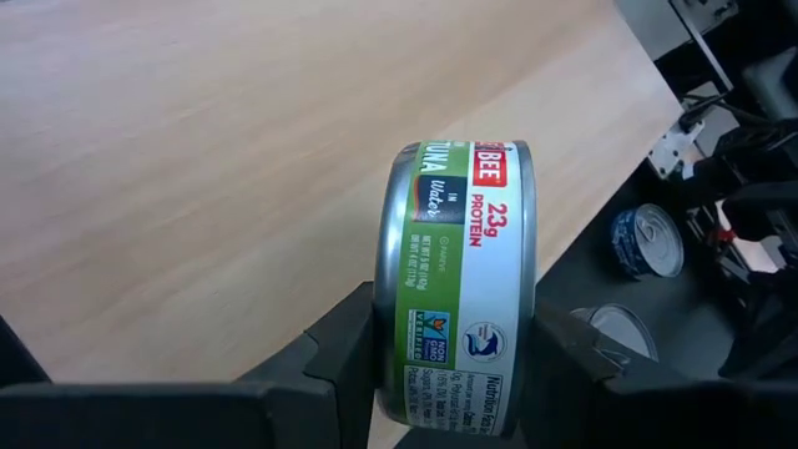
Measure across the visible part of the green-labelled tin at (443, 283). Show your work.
Real size ~ 3.3 cm
Endpoints: (374, 279), (533, 290)
Apparent size = sqrt((533 - 374)**2 + (290 - 279)**2) = 159 px
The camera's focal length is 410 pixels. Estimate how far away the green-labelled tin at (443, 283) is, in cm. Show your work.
Distance = focal length * real size / apparent size = 410 * 3.3 / 159 = 8.5 cm
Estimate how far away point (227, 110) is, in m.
0.148
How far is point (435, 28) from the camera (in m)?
0.214
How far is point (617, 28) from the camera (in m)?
0.306
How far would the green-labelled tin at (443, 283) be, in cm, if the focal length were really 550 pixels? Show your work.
Distance = focal length * real size / apparent size = 550 * 3.3 / 159 = 11.4 cm
